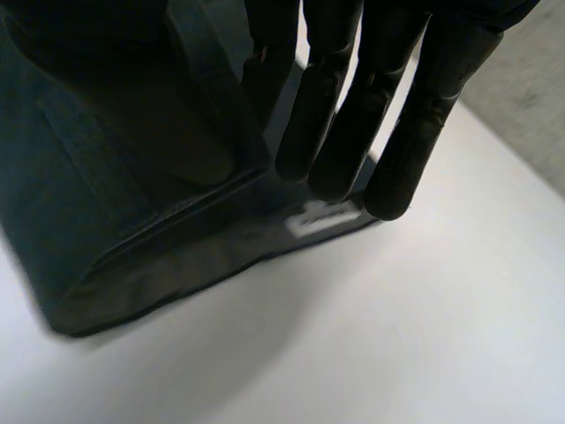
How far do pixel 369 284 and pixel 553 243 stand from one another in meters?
0.32

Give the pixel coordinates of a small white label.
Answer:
(322,216)

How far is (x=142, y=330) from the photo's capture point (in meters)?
0.17

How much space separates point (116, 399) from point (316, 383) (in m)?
0.10

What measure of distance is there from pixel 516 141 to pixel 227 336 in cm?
63.6

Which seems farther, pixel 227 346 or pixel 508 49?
pixel 508 49

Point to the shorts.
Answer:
(116, 222)

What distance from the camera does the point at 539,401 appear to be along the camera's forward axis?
10.25 inches

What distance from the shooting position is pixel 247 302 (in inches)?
8.11

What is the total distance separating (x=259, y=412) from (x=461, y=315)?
0.616ft

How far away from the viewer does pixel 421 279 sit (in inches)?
11.08

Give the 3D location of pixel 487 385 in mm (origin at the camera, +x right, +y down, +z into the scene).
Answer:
(150, 127, 248)

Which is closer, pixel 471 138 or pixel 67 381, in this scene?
pixel 67 381

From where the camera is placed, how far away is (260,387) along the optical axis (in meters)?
0.18

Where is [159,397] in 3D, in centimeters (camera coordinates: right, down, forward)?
(-5.6, 8.8, 16.0)

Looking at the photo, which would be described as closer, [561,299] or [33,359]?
[33,359]

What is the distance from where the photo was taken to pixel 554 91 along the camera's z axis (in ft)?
1.81

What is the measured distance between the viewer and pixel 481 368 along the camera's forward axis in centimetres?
25.4

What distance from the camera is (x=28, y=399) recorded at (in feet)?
0.47
